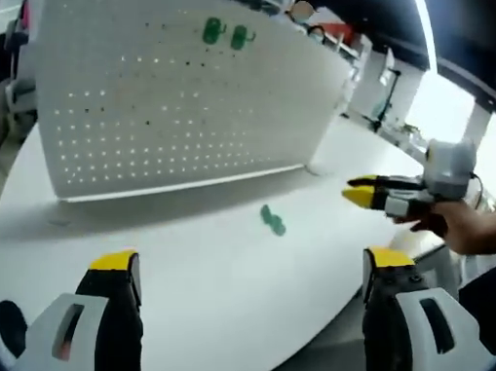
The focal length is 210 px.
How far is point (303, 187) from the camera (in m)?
0.57
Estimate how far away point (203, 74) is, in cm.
31.7
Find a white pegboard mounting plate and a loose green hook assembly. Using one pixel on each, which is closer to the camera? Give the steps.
White pegboard mounting plate: pixel (169, 103), depth ≈ 31.1 cm
Loose green hook assembly: pixel (273, 219), depth ≈ 41.6 cm
Depths: 31.1 < 41.6
Closer: white pegboard mounting plate
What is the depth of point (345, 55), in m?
3.62
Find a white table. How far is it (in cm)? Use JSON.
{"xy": [208, 298], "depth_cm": 24.1}
